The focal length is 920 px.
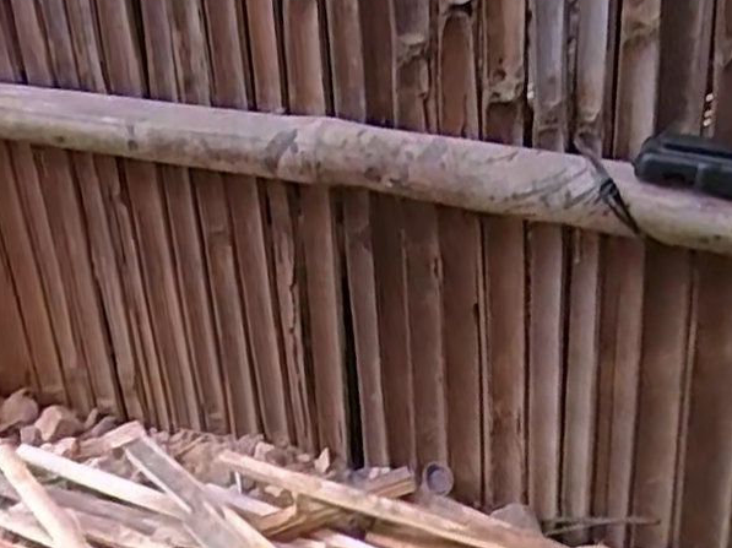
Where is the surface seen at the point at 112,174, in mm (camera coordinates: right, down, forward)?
(-266, -104, 969)

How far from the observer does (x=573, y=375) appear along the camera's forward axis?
2.772ft

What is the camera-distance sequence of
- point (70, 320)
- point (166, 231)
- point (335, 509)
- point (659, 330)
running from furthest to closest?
point (70, 320) → point (166, 231) → point (335, 509) → point (659, 330)

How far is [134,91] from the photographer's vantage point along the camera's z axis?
93.6 centimetres

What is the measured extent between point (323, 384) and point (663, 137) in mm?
437

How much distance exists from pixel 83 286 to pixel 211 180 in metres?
0.280

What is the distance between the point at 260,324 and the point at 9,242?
330mm

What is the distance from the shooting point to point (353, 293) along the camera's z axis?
2.986 ft

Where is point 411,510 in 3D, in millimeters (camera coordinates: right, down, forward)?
(42, 218, 848)

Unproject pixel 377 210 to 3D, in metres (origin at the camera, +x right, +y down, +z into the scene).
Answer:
(0.010, -0.058, 0.831)

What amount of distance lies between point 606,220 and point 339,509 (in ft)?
1.239

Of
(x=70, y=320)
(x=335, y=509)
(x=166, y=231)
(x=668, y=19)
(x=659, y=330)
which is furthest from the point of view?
(x=70, y=320)

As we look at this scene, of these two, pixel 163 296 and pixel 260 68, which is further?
pixel 163 296

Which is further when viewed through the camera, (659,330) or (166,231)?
(166,231)

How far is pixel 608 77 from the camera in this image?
0.721m

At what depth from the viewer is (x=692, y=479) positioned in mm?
828

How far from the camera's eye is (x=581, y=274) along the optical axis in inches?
30.87

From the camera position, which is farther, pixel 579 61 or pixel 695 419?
pixel 695 419

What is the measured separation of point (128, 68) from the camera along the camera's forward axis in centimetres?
92.1

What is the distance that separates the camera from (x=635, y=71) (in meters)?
0.711

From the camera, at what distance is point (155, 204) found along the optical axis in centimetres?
97.7

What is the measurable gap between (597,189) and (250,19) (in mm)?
344

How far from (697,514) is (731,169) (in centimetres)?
34.4
